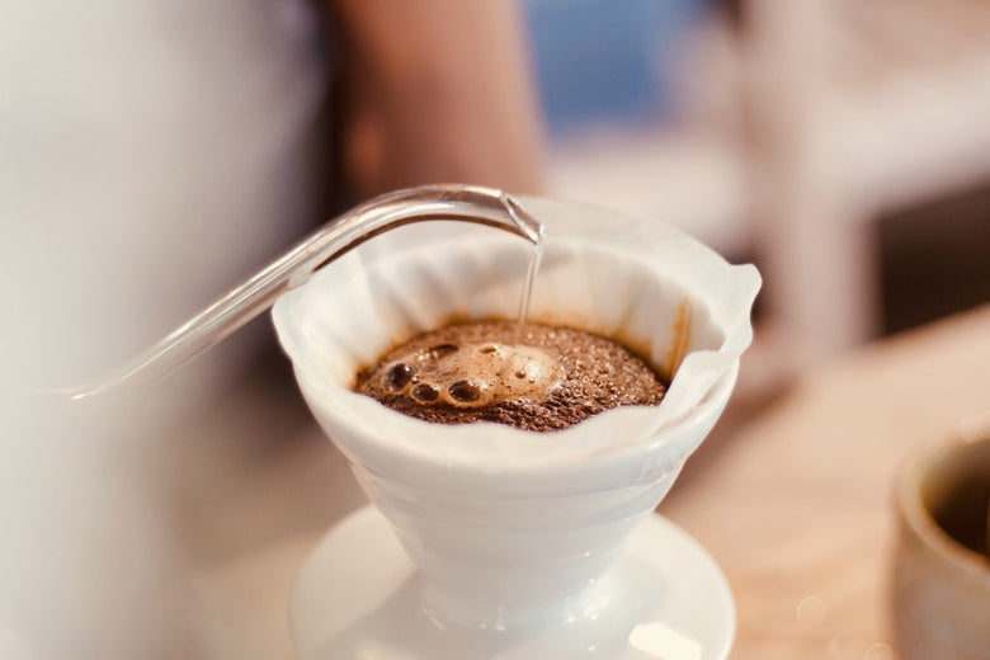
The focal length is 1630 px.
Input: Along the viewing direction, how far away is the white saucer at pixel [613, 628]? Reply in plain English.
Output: The white saucer at pixel [613, 628] is at a depth of 16.4 inches.
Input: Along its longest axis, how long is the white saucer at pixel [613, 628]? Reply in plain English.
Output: From one end to the other, the white saucer at pixel [613, 628] is roughly 4.5 inches.
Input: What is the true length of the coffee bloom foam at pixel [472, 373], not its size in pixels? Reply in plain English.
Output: The physical length of the coffee bloom foam at pixel [472, 373] comes to roughly 1.8 inches.
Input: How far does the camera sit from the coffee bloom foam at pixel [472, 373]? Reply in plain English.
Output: The camera is separated from the coffee bloom foam at pixel [472, 373] by 15.7 inches.
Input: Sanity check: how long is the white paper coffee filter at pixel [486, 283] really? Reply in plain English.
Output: The estimate for the length of the white paper coffee filter at pixel [486, 283] is 4.7 inches.
